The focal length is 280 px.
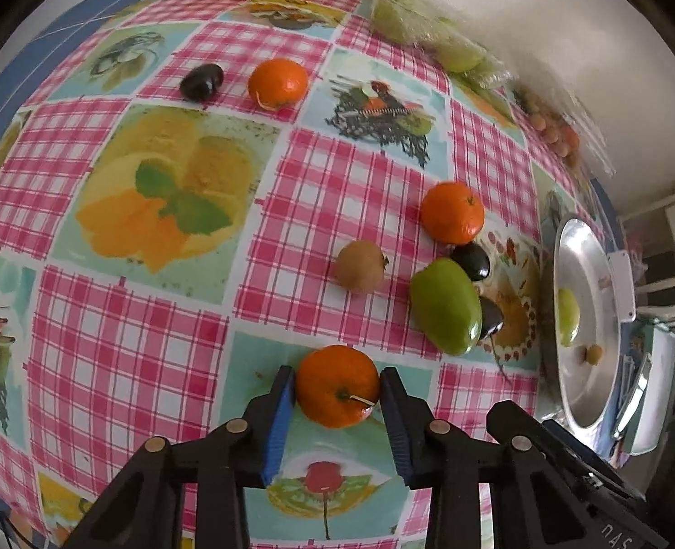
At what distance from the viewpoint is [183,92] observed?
0.132 meters

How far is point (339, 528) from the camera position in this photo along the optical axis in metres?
0.110

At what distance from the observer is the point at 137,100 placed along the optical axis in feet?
0.426

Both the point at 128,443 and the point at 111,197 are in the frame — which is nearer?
the point at 128,443

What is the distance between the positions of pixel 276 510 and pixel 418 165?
0.771 feet

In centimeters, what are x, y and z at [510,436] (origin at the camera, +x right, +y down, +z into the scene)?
(7.7, 6.9, 9.0)

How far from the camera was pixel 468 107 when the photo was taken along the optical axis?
23.4cm

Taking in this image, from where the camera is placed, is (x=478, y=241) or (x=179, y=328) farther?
(x=478, y=241)

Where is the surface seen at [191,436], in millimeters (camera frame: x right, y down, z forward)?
(-71, 76, 103)

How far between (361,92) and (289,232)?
13.9 centimetres

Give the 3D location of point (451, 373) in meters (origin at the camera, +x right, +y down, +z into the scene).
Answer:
(0.072, 0.061, 0.157)

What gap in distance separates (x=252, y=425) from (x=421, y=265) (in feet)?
0.433

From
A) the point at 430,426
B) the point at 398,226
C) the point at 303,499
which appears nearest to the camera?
the point at 430,426

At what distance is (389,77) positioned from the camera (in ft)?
0.669

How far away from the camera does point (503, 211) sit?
0.691 feet

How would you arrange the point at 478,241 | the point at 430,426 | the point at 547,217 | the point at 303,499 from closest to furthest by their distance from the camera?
the point at 430,426, the point at 303,499, the point at 478,241, the point at 547,217

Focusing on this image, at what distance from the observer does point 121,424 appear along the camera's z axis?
0.301ft

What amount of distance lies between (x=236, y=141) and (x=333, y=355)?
0.133m

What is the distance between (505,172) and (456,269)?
0.558ft

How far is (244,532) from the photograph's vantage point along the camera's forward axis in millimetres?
38

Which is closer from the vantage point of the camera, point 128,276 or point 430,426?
point 430,426

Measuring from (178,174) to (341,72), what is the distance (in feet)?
0.507

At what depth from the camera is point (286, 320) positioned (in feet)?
0.437
